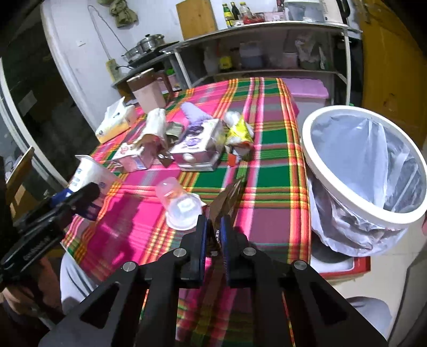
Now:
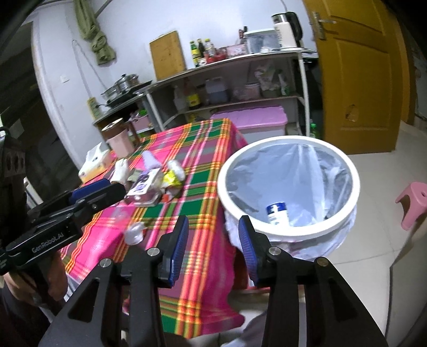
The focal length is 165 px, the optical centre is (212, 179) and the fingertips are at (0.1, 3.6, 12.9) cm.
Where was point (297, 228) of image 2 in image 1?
[400, 213]
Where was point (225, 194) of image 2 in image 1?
[318, 162]
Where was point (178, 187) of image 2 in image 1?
[250, 145]
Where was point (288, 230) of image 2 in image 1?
[393, 217]
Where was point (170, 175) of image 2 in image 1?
[239, 128]
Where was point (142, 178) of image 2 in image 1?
[192, 130]
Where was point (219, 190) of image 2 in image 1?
[305, 155]
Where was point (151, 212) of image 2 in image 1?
[207, 179]
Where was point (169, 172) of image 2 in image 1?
[239, 124]
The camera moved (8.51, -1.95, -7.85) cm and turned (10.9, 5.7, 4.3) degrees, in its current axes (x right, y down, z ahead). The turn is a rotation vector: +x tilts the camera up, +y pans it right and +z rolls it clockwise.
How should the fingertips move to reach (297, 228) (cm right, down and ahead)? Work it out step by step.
In image 1: (400, 213)
Lens distortion: too large to triangulate
Depth ≈ 16.5 cm
Right of the camera ≈ 9.9 cm
Down from the camera ≈ 5.6 cm
Offset = (right, down, depth) − fingertips = (9.9, 5.6, 16.5) − (0.1, 3.6, 12.9) = (9.8, 2.0, 3.6) cm
If I closed now, would that point be between the fingertips? no
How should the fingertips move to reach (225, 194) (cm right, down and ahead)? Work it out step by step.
In image 1: (318, 162)
Lens distortion: too large to triangulate
Depth ≈ 24.5 cm
Right of the camera = (x − centre x) × depth ÷ focal length = (225 − 212) × 24.5 ÷ 165 = 1.9 cm
Down from the camera = (y − centre y) × depth ÷ focal length = (194 − 179) × 24.5 ÷ 165 = 2.2 cm
Offset = (right, down, depth) − fingertips = (1.9, 2.2, 24.5) − (0.1, 3.6, 12.9) = (1.8, -1.4, 11.6) cm
If I closed now, would that point be between the fingertips? no
